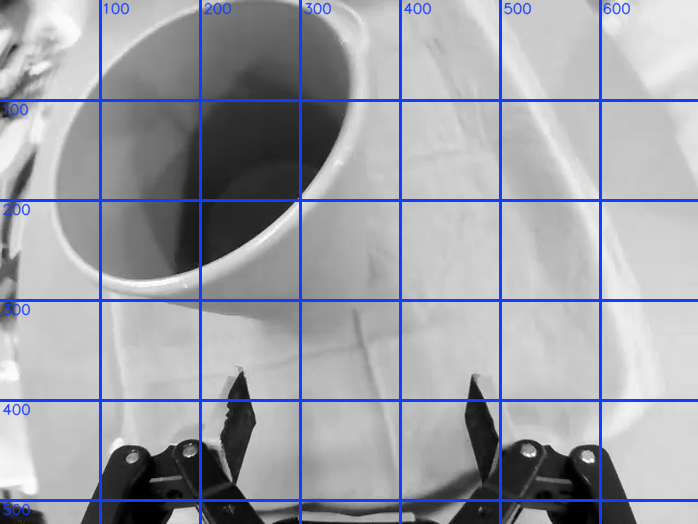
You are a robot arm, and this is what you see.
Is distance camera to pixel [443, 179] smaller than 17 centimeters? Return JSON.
{"result": false}
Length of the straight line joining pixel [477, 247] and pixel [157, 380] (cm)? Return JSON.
{"result_cm": 21.9}
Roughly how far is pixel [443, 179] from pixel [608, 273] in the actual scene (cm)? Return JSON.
{"result_cm": 11.7}
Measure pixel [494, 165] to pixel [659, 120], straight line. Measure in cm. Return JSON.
{"result_cm": 17.4}
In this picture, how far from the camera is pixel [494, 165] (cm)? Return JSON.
{"result_cm": 23.4}
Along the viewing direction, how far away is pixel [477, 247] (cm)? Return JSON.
{"result_cm": 22.1}
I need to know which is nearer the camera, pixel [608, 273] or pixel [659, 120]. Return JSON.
{"result": "pixel [608, 273]"}
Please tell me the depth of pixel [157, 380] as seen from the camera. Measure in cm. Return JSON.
{"result_cm": 23.3}
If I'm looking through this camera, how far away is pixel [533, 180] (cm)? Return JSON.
{"result_cm": 22.2}
